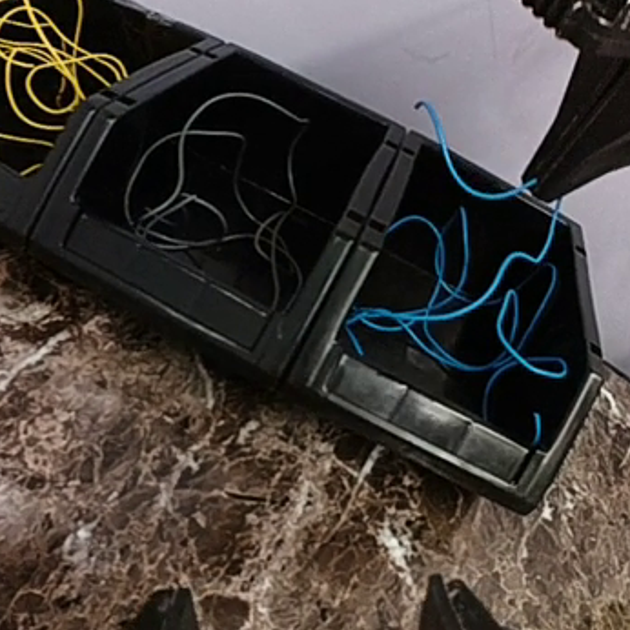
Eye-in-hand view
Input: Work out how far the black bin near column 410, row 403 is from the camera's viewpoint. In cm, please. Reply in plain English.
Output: Somewhere near 24.2cm.
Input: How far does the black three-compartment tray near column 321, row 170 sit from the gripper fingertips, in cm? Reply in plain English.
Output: The black three-compartment tray near column 321, row 170 is 30.1cm away.
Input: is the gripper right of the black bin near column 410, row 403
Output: nope
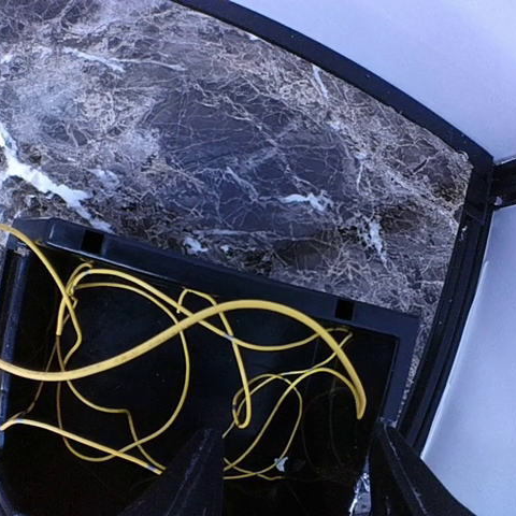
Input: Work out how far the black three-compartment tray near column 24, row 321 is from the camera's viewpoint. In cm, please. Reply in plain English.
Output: Somewhere near 12.9cm.
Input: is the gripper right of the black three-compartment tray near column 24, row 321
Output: yep
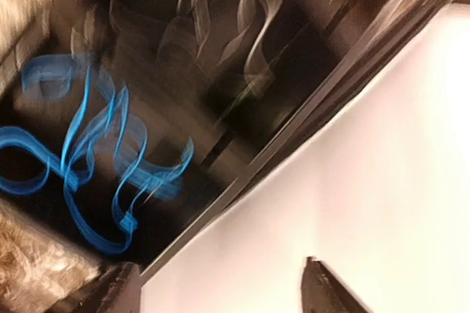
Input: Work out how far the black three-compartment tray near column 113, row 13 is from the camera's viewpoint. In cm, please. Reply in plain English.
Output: Somewhere near 21.7cm.
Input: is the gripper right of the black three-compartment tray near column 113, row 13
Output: yep
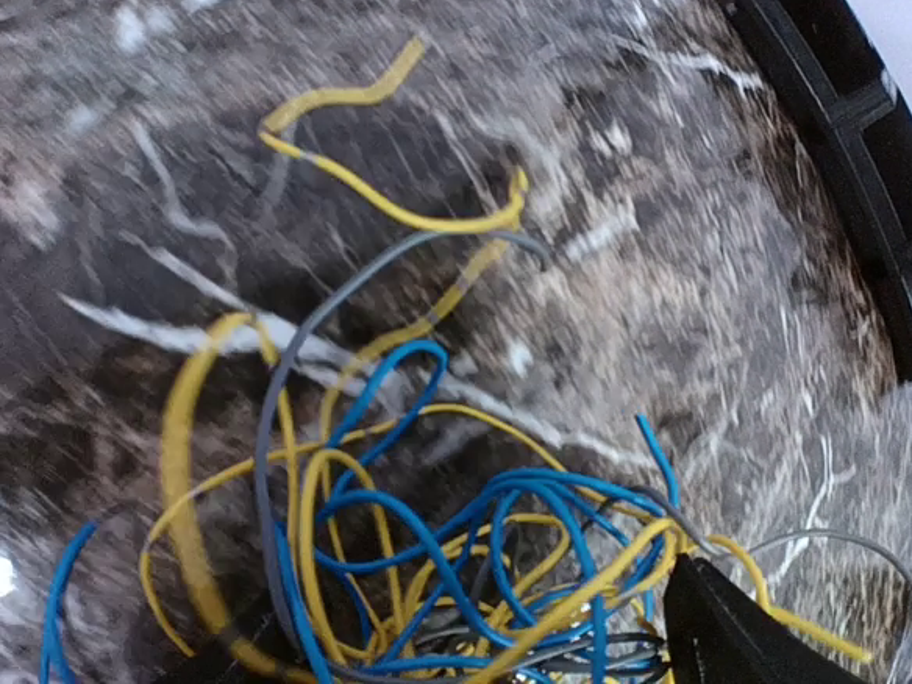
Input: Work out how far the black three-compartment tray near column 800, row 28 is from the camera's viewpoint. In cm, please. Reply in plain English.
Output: Somewhere near 31.9cm.
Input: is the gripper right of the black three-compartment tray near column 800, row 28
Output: nope
